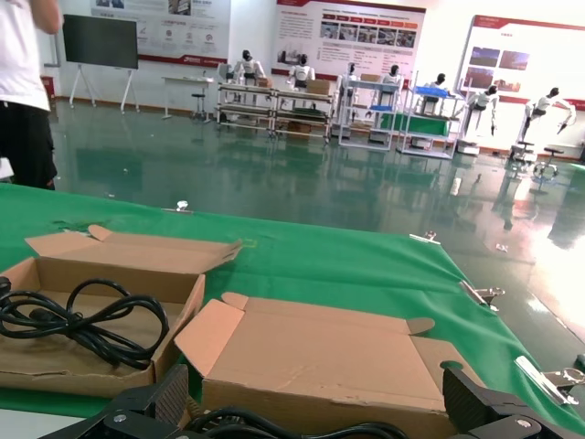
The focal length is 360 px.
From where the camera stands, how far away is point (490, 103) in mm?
6361

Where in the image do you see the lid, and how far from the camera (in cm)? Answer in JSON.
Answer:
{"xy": [320, 351], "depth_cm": 41.2}

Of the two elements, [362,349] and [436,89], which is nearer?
[362,349]

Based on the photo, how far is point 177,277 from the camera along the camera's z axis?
0.51m

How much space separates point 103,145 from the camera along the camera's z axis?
4794mm

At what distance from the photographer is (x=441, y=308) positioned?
0.57 metres

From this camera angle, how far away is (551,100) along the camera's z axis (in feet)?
20.00

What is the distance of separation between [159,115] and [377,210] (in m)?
5.29

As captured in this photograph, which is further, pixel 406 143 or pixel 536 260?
pixel 406 143

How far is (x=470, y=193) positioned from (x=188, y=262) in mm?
4867

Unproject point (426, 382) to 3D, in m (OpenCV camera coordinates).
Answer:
(0.139, 0.169, 0.374)

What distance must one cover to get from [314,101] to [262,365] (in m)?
6.68

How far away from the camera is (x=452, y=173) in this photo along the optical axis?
5.60 m

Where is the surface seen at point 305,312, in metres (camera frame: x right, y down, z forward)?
(0.016, 0.131, 0.519)

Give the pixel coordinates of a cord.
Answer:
(274,428)

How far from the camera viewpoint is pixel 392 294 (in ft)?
1.99

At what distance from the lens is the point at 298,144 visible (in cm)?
641.9

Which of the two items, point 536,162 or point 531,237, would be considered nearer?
point 531,237

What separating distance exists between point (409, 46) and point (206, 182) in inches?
194.10
